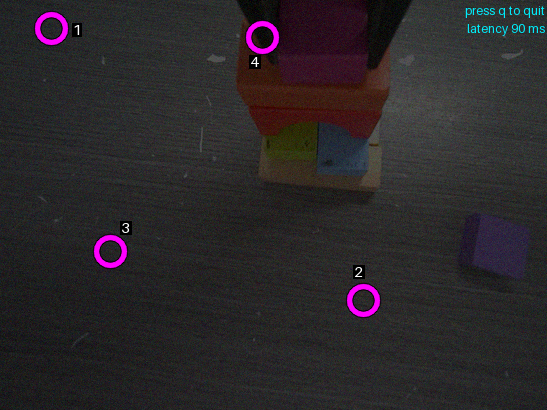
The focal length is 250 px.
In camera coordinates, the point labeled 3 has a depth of 7 in.
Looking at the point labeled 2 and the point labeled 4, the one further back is the point labeled 2.
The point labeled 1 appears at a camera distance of 8 in.
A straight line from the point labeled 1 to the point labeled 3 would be 6 in long.
